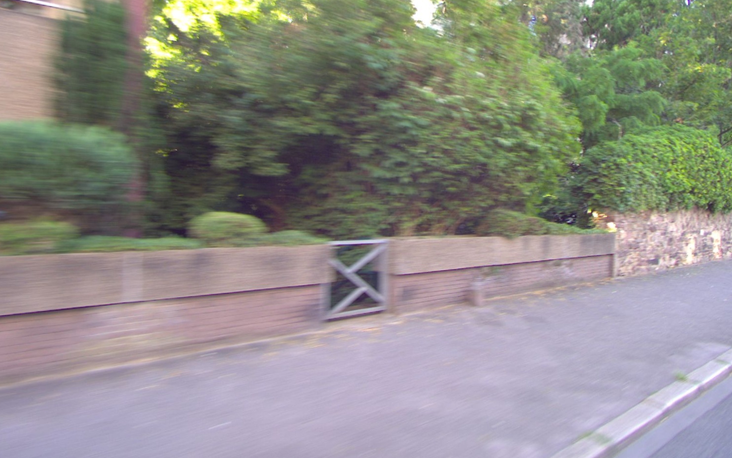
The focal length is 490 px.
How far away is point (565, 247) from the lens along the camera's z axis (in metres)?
8.44

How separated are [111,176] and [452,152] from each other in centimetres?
393

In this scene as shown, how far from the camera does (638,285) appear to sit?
8.80 metres

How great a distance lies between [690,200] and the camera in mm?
11974

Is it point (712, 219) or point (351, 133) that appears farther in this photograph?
point (712, 219)

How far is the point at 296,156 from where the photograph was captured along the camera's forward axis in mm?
7095

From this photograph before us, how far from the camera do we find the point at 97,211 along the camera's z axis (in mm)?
4832

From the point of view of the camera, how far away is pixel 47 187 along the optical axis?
3.65 meters

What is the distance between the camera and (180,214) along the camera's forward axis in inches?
264

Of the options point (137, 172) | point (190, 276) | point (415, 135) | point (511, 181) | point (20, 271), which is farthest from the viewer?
point (511, 181)

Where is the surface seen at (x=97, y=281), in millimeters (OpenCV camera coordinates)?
(-2102, 398, 3862)

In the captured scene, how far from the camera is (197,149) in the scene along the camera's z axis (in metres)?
6.77

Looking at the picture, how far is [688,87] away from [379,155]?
1406cm

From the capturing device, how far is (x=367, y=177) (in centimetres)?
650

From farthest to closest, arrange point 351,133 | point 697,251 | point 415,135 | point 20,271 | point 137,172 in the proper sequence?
point 697,251
point 351,133
point 415,135
point 137,172
point 20,271

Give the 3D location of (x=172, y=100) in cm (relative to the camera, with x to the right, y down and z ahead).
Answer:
(-280, -180, 707)

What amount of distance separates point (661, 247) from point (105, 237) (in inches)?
447

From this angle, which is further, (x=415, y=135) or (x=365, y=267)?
(x=365, y=267)

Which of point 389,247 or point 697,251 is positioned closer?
point 389,247

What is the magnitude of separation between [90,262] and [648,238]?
1089 cm

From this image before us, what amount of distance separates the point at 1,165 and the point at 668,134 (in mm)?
12094

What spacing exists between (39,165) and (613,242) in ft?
31.1

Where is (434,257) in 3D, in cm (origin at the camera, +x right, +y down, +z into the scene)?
(90, 36, 637)
